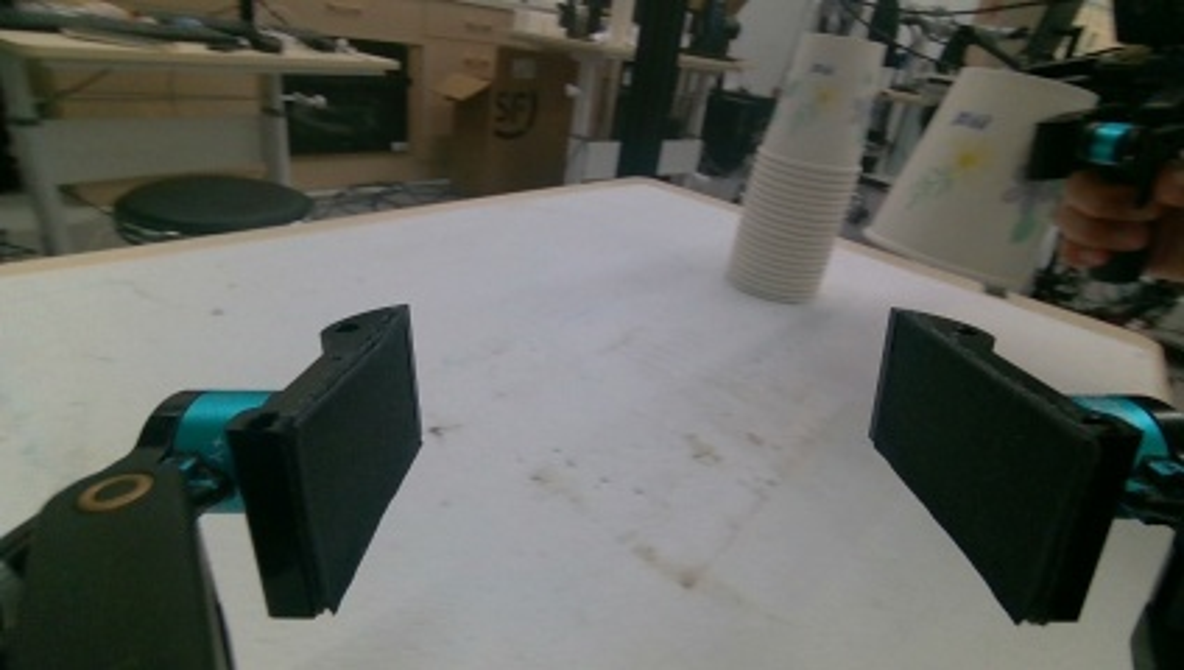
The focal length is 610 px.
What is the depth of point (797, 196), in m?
0.414
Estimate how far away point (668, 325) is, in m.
0.385
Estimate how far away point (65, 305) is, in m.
0.303
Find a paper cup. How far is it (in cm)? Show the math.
Pixel: (964, 216)
Opposite edges: (944, 266), (1013, 75)
Size in the image = sqrt((1013 - 944)**2 + (266 - 75)**2) = 203 px
True size ~ 8.4 cm
Depth = focal length * true size / size in the image = 610 * 8.4 / 203 = 25.2 cm
